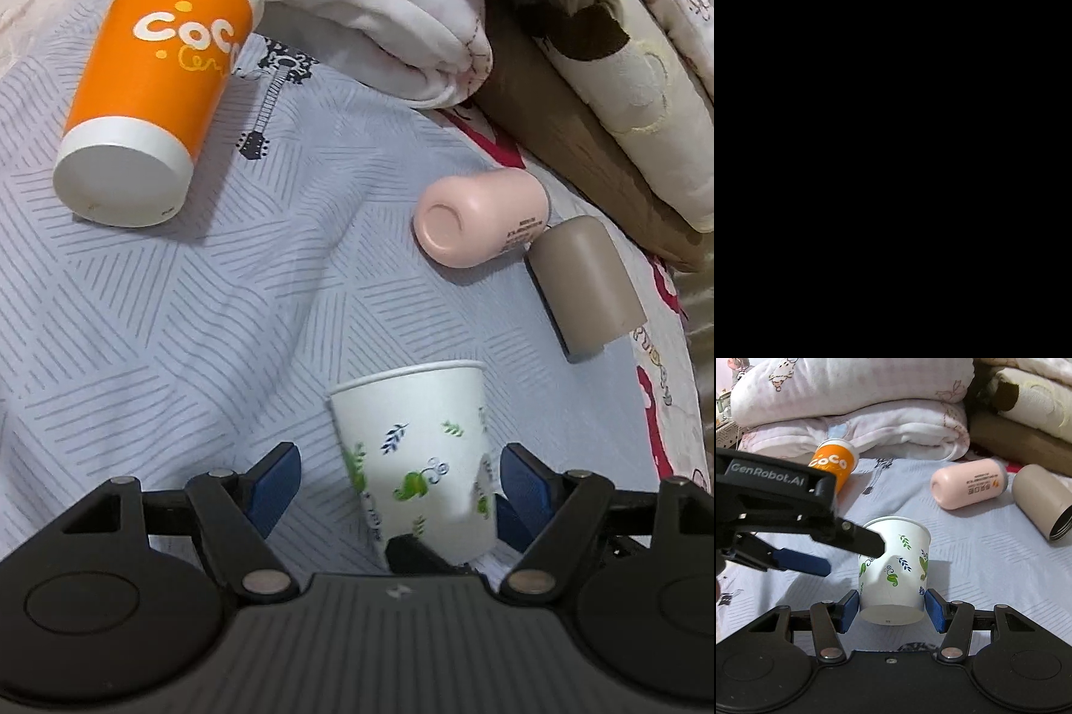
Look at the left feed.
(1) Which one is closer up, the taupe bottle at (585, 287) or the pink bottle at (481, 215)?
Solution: the pink bottle
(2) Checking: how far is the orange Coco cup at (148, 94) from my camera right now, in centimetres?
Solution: approximately 13.7 cm
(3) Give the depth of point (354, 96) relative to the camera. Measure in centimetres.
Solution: approximately 29.2 cm
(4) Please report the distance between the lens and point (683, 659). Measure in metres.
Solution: approximately 0.036 m
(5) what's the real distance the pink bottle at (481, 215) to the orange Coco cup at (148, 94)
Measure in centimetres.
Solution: approximately 19.3 cm
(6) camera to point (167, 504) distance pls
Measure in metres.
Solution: approximately 0.094 m
